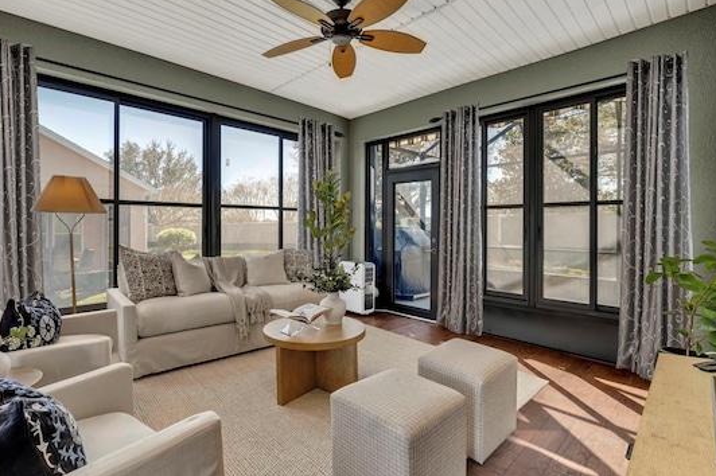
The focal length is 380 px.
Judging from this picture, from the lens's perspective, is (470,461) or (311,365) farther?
(311,365)

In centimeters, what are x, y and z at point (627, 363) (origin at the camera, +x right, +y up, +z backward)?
(216, -101, -324)

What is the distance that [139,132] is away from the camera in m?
3.65

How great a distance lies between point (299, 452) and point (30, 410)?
1.36m

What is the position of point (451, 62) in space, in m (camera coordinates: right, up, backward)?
(0.90, 1.71, -3.71)

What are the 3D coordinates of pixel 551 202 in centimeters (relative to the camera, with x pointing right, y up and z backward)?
(185, 35, -379)

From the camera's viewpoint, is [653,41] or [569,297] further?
[569,297]

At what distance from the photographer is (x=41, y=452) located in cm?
89

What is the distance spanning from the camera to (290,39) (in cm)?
321

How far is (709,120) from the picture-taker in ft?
9.58

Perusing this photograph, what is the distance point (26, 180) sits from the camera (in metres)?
2.83

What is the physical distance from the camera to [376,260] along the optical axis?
5456 millimetres

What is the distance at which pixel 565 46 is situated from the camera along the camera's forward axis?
3424 millimetres

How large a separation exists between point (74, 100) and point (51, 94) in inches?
6.6

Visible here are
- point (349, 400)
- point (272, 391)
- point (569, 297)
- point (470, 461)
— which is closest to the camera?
point (349, 400)

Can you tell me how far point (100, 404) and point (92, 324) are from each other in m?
1.21

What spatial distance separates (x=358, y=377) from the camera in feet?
9.43

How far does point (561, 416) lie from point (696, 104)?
8.19ft

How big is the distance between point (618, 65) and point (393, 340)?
3128 millimetres

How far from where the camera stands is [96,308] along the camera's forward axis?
11.2 ft

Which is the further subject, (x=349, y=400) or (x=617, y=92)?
(x=617, y=92)

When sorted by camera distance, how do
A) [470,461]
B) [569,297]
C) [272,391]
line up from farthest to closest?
[569,297]
[272,391]
[470,461]

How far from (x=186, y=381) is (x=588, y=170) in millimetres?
3851
